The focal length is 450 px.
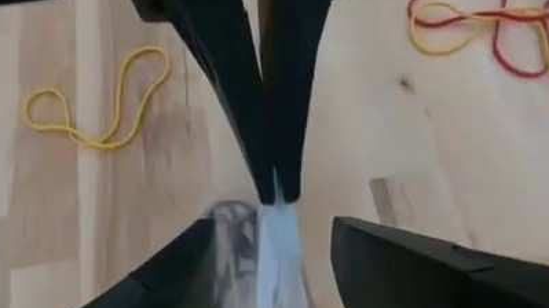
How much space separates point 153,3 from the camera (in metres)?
0.133

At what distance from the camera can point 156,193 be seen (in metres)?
0.271

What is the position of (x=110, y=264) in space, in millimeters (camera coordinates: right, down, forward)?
(-97, 66, 255)

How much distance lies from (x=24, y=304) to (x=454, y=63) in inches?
11.99

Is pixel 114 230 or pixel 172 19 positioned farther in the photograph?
pixel 114 230

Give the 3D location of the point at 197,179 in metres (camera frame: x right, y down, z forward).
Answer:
(-0.048, 0.016, 0.273)

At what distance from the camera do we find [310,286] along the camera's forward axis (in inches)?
9.82

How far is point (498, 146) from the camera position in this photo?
27.7cm

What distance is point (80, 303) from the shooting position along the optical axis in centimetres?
24.8

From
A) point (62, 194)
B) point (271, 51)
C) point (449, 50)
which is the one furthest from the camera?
point (449, 50)

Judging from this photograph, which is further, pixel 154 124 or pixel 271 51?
pixel 154 124

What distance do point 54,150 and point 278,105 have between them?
0.720 ft

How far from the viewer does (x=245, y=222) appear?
0.863 feet

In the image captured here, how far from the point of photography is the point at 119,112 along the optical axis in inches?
11.45

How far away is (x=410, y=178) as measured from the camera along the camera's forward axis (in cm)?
27.1

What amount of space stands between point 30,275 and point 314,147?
0.189m

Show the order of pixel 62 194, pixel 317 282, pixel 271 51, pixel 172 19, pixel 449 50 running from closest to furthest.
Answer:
pixel 271 51
pixel 172 19
pixel 317 282
pixel 62 194
pixel 449 50

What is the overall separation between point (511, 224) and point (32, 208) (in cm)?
28.5

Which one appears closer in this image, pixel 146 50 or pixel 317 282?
pixel 317 282

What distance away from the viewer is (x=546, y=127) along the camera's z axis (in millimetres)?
280

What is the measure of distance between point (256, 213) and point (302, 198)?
0.028 m

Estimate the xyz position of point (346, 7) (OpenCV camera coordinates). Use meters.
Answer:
(0.049, -0.102, 0.317)

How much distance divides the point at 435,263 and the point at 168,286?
4.2 cm
